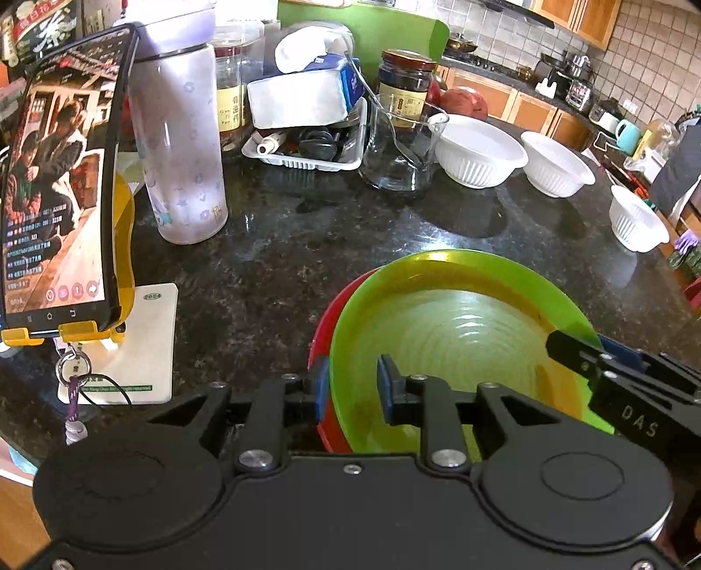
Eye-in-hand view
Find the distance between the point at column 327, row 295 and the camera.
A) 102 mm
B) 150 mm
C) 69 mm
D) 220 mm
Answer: D
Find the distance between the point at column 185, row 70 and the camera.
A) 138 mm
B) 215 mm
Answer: A
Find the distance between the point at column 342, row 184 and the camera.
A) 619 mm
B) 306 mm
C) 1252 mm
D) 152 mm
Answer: B
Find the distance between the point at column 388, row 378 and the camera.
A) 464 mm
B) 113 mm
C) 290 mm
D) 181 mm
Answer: B
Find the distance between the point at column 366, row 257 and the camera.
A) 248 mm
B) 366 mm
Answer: A
